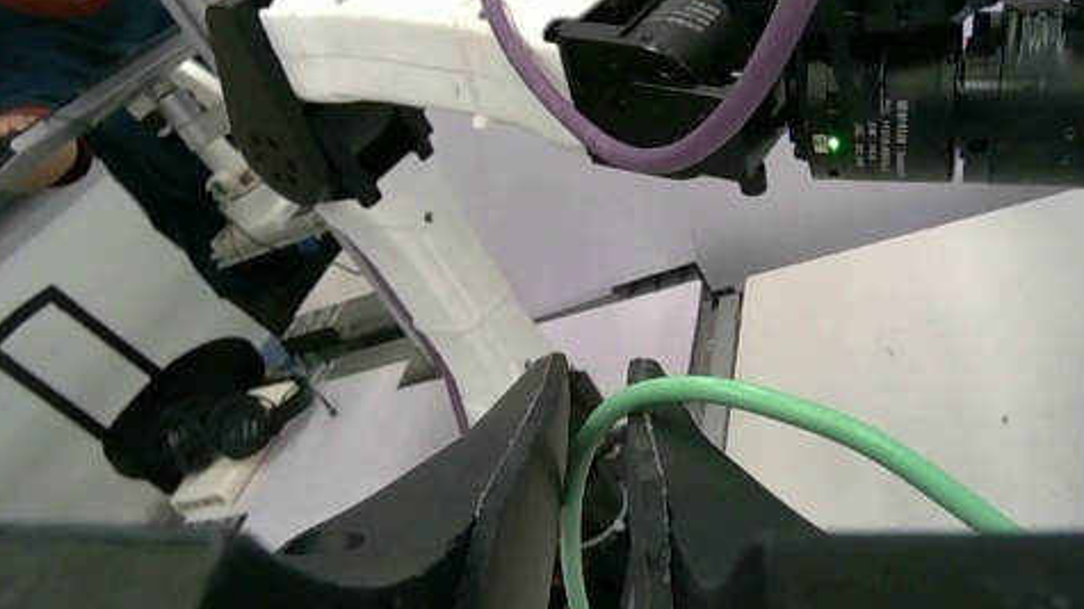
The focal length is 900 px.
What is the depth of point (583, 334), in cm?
92.2
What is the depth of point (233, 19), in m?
0.404
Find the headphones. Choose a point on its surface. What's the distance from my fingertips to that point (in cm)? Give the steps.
Where the fingertips would meet: at (597, 377), depth ≈ 14.9 cm
Headphones: at (220, 425), depth ≈ 96.2 cm
Ahead = object depth - fingertip depth = 96.2 - 14.9 = 81.3 cm
Right of the fingertips ≈ -44.3 cm
Down from the fingertips ≈ 14.3 cm
Straight-line distance = √(ahead² + right² + down²) = √(81.3² + (-44.3)² + 14.3²) = 93.7 cm
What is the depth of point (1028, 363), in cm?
63.5
